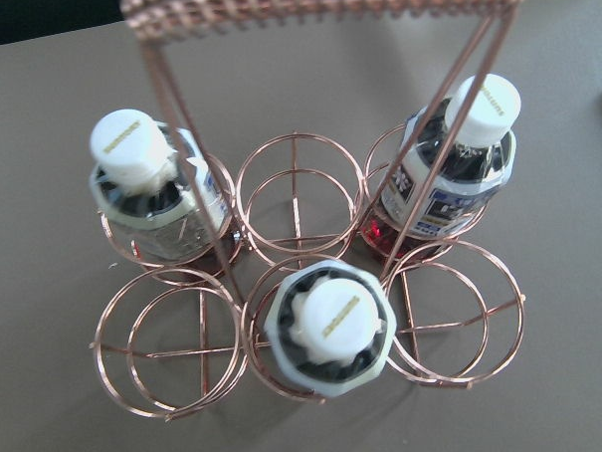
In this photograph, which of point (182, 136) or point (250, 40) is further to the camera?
point (250, 40)

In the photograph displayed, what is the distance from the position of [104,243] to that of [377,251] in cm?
24.9

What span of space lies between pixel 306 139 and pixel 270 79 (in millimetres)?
81

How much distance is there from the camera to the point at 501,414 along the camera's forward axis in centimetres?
37.7

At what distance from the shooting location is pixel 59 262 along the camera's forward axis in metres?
0.42

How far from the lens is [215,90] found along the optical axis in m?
0.48

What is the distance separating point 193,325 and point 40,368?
132 millimetres

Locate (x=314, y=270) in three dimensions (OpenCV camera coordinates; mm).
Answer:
(8, 25, 263)

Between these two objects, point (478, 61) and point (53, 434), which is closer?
point (53, 434)

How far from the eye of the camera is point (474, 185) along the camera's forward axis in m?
0.28

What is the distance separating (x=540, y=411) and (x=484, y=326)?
8.0cm

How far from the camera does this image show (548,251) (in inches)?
16.69

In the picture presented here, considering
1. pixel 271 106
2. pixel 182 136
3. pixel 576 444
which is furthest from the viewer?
pixel 271 106

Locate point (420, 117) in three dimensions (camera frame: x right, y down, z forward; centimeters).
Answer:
(7.4, -6.7, 29.0)

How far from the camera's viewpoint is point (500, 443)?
36.9 centimetres

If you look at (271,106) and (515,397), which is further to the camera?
(271,106)

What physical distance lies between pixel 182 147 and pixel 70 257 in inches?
9.97

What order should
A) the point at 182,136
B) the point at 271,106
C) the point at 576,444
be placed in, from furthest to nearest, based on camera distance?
the point at 271,106 → the point at 576,444 → the point at 182,136

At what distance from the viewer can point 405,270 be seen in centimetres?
38.9

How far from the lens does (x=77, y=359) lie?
391 mm

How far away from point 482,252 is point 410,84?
0.19 m

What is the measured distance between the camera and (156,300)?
406 mm

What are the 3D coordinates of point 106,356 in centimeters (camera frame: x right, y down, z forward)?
(-16.5, 11.1, 39.2)
